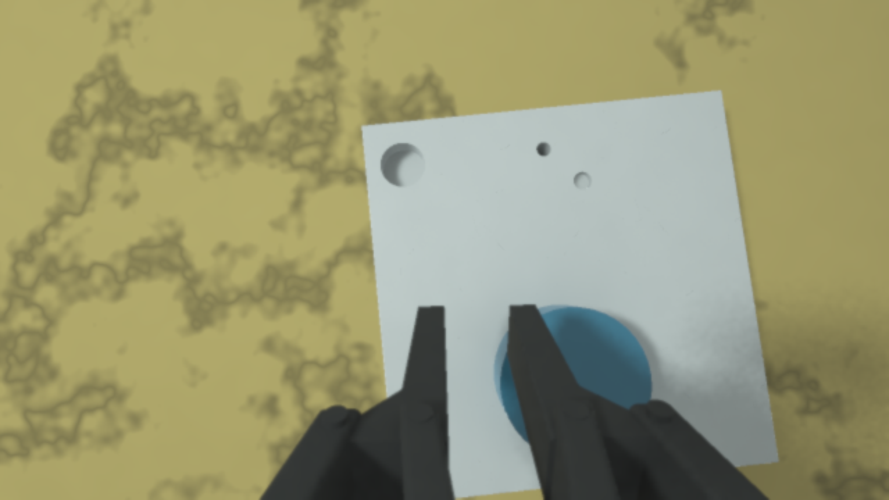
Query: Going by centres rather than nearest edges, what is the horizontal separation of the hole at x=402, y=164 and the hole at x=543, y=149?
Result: 6 cm
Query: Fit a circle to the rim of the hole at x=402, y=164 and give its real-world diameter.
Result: 2 cm
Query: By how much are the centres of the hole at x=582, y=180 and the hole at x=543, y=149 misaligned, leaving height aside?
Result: 2 cm
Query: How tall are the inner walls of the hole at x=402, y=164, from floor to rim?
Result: 1 cm
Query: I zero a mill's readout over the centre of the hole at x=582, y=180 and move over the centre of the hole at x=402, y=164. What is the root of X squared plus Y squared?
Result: 7 cm
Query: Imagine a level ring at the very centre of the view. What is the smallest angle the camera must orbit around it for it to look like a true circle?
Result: 4°
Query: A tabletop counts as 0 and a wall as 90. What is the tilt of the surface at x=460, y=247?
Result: 0°
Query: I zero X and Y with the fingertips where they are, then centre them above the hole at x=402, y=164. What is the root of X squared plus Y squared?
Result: 6 cm
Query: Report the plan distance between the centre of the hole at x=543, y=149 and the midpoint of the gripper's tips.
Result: 7 cm
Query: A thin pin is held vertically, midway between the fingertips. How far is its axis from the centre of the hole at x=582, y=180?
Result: 7 cm
